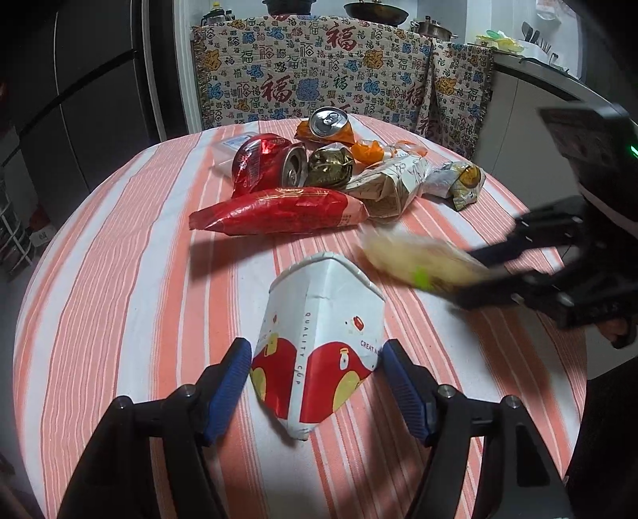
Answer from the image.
what is distance of the spot at 325,296 to the camera
Report lengths in cm.
=> 10.3 cm
How far off is the spot at 371,276 from whoever took this picture? Report lengths in cm.
=> 15.6 cm
How far away does the spot at 154,179 sit from the point where this was shot? Report lengths in cm.
=> 25.2 cm
Along the viewing direction, how far away is the spot at 376,464? Report lengths in cm.
=> 8.2 cm
Calculate the distance from the spot at 325,296 to the spot at 154,179. Report lengths in cm.
=> 29.3 cm
Please determine how far apart the spot at 367,197 and the spot at 376,464 are. Report lengths in cm.
=> 17.7 cm
